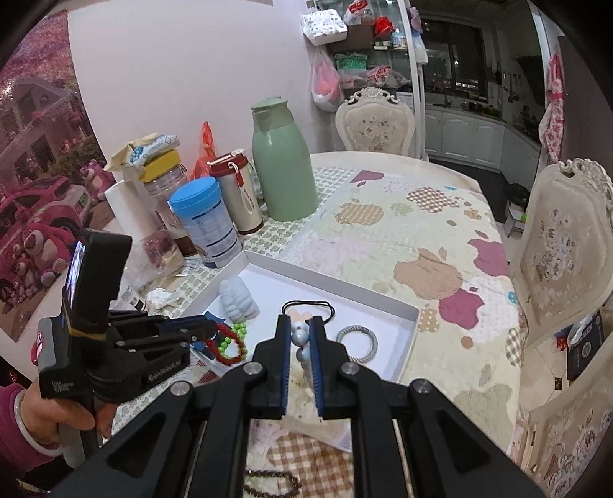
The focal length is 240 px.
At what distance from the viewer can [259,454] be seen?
21.4 centimetres

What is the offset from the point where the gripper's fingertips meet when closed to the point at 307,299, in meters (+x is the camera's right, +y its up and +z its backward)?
(0.018, -0.025, -0.251)

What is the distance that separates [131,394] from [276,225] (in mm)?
490

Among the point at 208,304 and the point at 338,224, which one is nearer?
the point at 208,304

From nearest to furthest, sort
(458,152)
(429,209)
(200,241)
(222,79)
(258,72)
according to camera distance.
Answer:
(200,241)
(429,209)
(222,79)
(258,72)
(458,152)

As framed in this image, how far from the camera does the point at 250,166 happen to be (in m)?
0.489

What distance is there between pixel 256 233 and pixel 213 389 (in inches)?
19.74

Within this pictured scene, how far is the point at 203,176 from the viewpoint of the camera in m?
0.595

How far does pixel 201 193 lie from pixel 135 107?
38.2 cm

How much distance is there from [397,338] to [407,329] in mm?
21

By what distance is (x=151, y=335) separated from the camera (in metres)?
0.190

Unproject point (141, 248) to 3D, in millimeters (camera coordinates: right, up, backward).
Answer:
(-359, 31, -461)

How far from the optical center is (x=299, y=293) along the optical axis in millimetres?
392

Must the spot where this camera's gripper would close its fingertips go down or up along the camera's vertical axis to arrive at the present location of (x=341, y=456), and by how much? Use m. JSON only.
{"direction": "down", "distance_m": 0.188}

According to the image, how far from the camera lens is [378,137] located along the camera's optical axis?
1211 mm

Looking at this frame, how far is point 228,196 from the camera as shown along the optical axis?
47.1cm

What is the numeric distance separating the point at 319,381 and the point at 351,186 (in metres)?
0.636

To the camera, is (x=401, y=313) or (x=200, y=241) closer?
(x=401, y=313)

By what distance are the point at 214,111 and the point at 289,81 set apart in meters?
0.554

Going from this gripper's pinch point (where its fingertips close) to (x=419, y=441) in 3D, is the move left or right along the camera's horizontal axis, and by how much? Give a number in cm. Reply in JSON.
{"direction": "right", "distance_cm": 3.5}

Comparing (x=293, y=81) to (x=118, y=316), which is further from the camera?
(x=293, y=81)

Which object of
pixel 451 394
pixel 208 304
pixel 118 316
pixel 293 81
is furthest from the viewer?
pixel 293 81

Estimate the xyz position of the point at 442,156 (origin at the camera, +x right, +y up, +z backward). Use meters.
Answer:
(1.931, 1.395, -2.419)

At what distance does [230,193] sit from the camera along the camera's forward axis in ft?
1.531

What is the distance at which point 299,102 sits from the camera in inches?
41.86

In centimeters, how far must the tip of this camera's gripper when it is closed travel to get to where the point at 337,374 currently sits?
5.4

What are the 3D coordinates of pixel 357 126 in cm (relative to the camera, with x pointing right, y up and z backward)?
(37.1, 81.4, -120.3)
